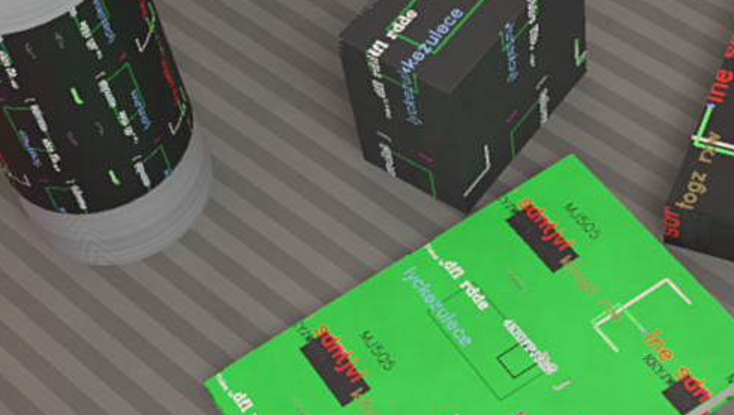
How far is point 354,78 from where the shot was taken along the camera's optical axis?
649 millimetres

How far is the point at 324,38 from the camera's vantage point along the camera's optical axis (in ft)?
2.458

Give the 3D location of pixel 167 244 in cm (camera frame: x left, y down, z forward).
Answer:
(9.1, 1.7, 68.7)

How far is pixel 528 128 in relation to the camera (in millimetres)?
687

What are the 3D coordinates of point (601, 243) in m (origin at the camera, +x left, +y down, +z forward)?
(-0.099, 0.015, 0.640)

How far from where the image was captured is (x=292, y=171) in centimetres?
70.4

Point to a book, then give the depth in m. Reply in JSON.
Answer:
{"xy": [483, 388], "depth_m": 0.608}

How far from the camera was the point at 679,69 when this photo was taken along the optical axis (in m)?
0.707

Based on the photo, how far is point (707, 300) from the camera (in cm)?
61.7

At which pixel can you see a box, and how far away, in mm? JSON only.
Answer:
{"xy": [466, 51], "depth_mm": 618}

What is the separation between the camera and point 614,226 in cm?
64.4

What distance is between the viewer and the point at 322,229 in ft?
2.237
